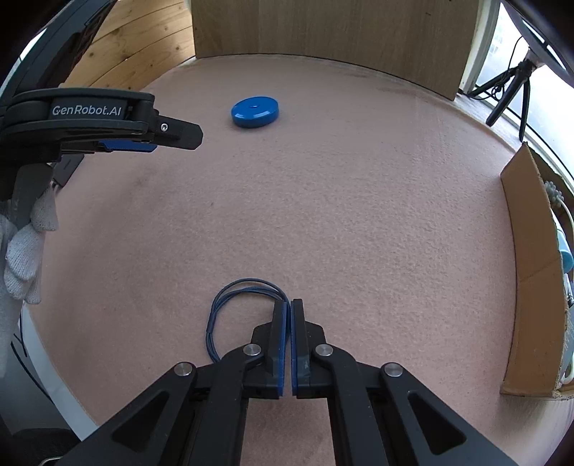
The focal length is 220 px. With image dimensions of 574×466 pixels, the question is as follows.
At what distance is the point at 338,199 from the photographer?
15.5 cm

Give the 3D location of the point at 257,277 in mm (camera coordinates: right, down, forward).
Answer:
(-19, 18, 135)

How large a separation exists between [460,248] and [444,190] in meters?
0.057

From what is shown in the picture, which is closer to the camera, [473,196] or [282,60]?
[473,196]

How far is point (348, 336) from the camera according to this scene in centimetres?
11.9

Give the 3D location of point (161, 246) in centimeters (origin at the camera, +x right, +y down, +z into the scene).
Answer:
(-9.4, -0.2, 14.7)

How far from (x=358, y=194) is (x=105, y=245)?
0.725ft

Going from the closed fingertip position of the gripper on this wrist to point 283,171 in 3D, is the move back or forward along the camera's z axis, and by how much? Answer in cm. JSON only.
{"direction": "forward", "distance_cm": 3.8}

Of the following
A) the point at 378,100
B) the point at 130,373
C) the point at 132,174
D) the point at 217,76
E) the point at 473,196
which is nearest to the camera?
the point at 130,373

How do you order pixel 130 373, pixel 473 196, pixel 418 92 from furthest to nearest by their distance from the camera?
pixel 418 92, pixel 473 196, pixel 130 373

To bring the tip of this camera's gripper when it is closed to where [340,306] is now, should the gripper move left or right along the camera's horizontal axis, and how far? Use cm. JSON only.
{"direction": "right", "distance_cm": 3.0}

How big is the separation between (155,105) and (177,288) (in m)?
0.304

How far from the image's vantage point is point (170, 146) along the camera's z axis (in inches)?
4.43

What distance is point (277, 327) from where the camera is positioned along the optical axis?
0.088 m

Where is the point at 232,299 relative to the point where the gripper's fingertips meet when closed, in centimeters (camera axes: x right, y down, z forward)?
(-3.5, -0.5, 0.1)

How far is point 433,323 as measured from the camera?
11.6cm

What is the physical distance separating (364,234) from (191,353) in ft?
0.449

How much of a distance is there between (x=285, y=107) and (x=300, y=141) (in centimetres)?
6.5

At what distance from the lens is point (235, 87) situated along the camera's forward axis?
0.781 feet

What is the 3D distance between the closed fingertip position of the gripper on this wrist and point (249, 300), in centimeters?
2.5

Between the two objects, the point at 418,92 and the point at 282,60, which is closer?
the point at 418,92

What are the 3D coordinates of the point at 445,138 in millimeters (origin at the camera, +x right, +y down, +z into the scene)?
(184, -129, 187)

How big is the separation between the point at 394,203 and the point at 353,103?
14.6 centimetres

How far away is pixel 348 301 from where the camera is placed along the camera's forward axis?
127 mm

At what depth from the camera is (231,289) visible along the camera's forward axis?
0.133 metres

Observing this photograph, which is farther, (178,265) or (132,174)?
(132,174)

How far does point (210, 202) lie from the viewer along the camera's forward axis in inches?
6.26
